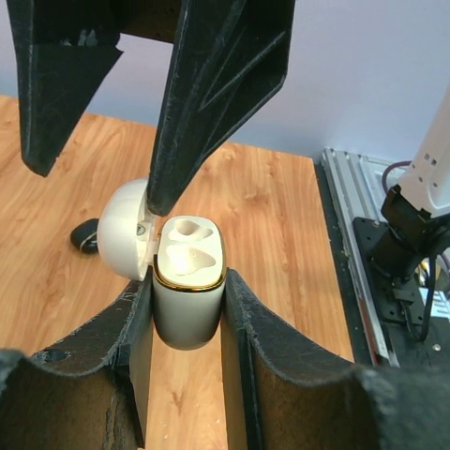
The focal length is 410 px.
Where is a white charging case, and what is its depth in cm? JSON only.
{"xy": [184, 257], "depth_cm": 11.9}
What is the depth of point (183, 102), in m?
0.124
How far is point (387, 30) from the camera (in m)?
0.670
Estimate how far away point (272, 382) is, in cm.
6.0
